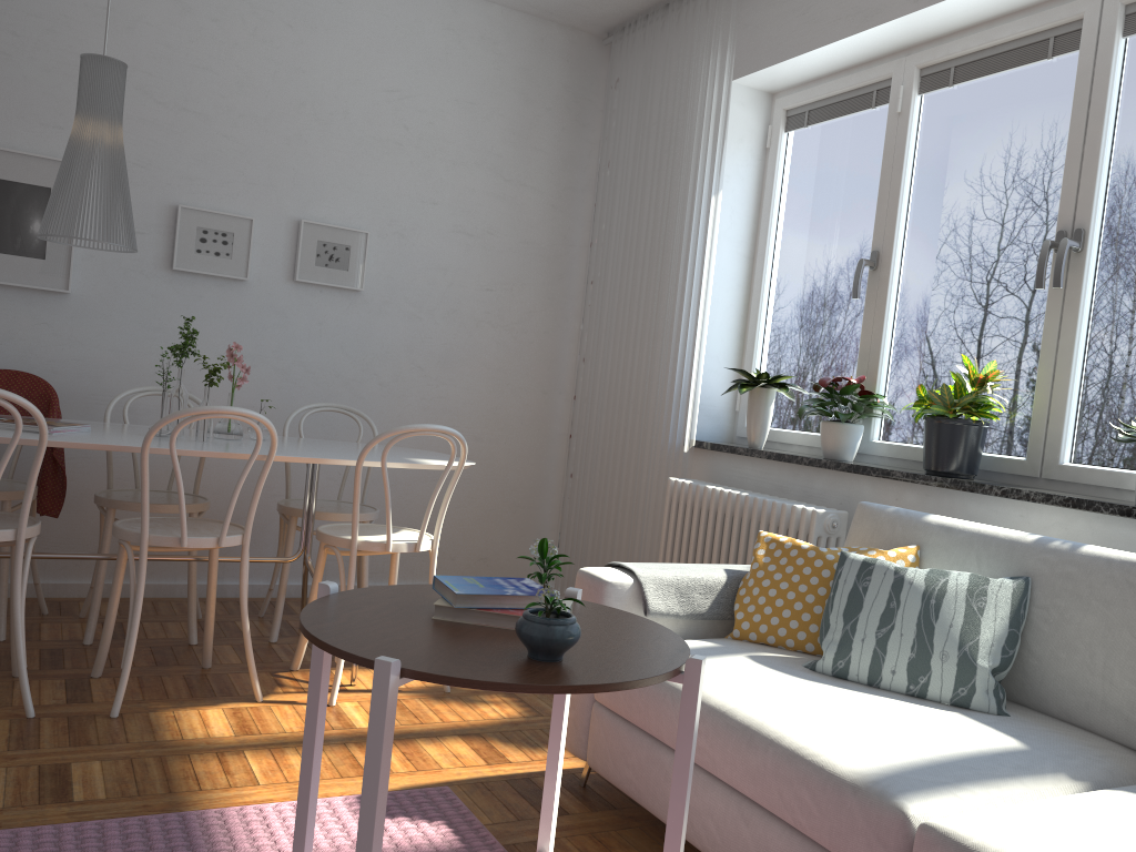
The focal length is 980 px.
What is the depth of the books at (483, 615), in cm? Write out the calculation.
Opposite edges: (433, 608), (517, 620)
Physical size ≈ 14.1 cm
Apparent size = sqrt((517 - 433)^2 + (620 - 608)^2) = 85 px
Depth = focal length * physical size / apparent size = 980 * 14.1 / 85 = 162.6 cm
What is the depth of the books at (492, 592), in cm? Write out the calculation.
Opposite edges: (433, 590), (538, 594)
Physical size ≈ 17.6 cm
Apparent size = sqrt((538 - 433)^2 + (594 - 590)^2) = 105 px
Depth = focal length * physical size / apparent size = 980 * 17.6 / 105 = 164.3 cm
